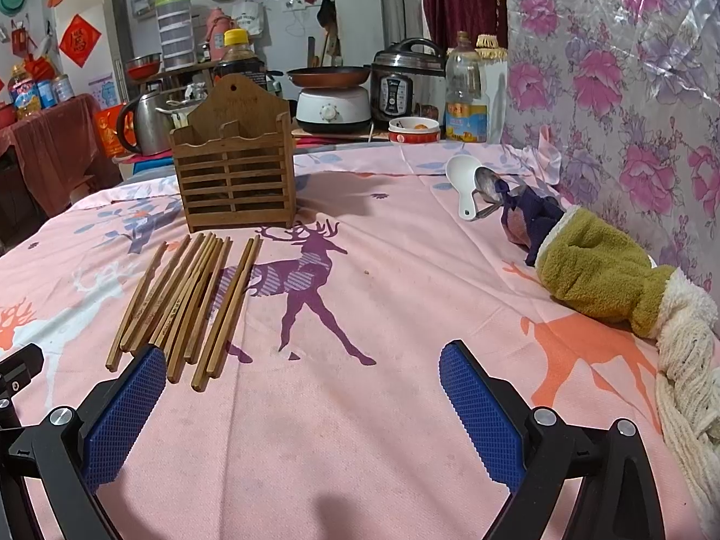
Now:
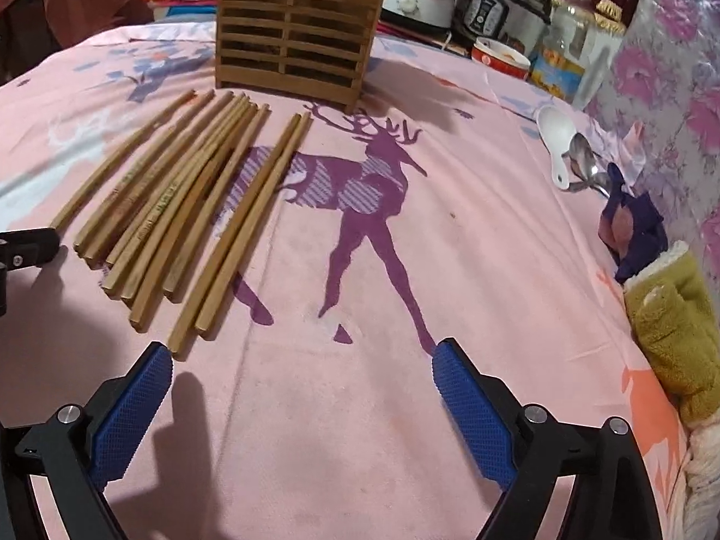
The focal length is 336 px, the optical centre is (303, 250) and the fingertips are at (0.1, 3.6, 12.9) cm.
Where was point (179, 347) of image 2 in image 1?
[199, 383]
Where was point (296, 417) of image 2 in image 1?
[273, 404]
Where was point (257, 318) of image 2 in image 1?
[242, 360]
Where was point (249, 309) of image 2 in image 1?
[237, 357]
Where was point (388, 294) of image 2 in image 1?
[322, 331]
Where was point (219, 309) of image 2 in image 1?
[219, 360]
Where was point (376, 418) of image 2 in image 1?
[319, 392]
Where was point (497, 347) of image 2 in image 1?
[405, 341]
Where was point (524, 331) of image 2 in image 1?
[429, 327]
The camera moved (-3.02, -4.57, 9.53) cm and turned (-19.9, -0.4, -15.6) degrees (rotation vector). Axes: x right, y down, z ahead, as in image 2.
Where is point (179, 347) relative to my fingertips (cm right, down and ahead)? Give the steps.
In image 1: (199, 383)
Lens distortion: noticeable, but triangulation still works here
With the camera's turn undone = (199, 383) rotated by (19.9, 0.4, 15.6) degrees = (193, 231)
Shift in y = 231 - 347 = -116 px
Pixels from centre = 231 - 250 = -19 px
Depth = (focal length * move down - pixels from centre * move ahead) / shift = (336 * (-4.57) - (-19) * 9.53) / (-116) = (-1535.52 - (-181.07)) / (-116) = -1354.45 / (-116) = 11.7 cm
Right of the camera ~ -4.7 cm
Down from the camera ~ 3.7 cm
From the fingertips = (right, down, depth) - fingertips = (-4.7, 3.7, 11.7) - (0.1, 3.6, 12.9) = (-4.8, 0.1, -1.2) cm
Is that point where the fingertips would close? maybe
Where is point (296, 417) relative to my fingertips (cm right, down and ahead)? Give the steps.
In image 1: (273, 404)
Lens distortion: noticeable, but triangulation still works here
With the camera's turn undone = (273, 404) rotated by (19.9, 0.4, 15.6) degrees = (256, 267)
Shift in y = 267 - 417 = -150 px
Pixels from centre = 267 - 250 = 17 px
Depth = (focal length * move down - pixels from centre * move ahead) / shift = (336 * (-4.57) - 17 * 9.53) / (-150) = (-1535.52 - 162.01) / (-150) = -1697.53 / (-150) = 11.3 cm
Right of the camera ~ -0.2 cm
Down from the camera ~ 6.1 cm
From the fingertips = (right, down, depth) - fingertips = (-0.2, 6.1, 11.3) - (0.1, 3.6, 12.9) = (-0.3, 2.5, -1.6) cm
Is that point where the fingertips would close? no
